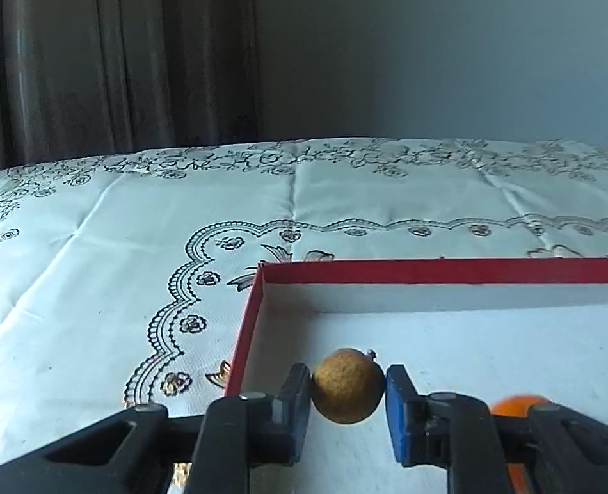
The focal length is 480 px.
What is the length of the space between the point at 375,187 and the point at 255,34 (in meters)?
0.930

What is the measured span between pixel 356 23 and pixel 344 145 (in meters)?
0.688

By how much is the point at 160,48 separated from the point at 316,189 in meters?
0.638

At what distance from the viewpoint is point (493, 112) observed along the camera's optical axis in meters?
1.083

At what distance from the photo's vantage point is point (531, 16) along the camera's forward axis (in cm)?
93.9

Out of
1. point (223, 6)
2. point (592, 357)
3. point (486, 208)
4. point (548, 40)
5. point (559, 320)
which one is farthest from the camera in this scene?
point (223, 6)

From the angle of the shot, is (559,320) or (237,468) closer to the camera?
(237,468)

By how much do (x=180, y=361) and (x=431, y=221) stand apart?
246 mm

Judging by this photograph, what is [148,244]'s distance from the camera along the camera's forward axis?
380 mm

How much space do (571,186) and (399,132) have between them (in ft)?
2.506

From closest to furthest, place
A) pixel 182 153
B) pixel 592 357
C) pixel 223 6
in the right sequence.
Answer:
pixel 592 357 < pixel 182 153 < pixel 223 6

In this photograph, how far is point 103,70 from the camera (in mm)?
792

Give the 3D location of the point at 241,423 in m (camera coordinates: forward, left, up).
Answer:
(0.090, 0.013, -0.035)

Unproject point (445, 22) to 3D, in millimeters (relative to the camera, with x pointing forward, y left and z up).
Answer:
(1027, -328, 545)

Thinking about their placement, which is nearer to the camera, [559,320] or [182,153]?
[559,320]

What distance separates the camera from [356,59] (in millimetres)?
1147

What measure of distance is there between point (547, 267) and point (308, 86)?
1.065 metres

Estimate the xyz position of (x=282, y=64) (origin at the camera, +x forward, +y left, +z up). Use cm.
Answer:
(122.4, 6.5, 49.1)

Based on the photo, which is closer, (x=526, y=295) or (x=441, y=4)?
(x=526, y=295)

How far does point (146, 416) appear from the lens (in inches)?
3.66

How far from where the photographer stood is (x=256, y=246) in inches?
14.72

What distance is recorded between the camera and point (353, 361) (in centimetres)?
14.5

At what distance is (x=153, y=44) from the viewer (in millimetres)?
881
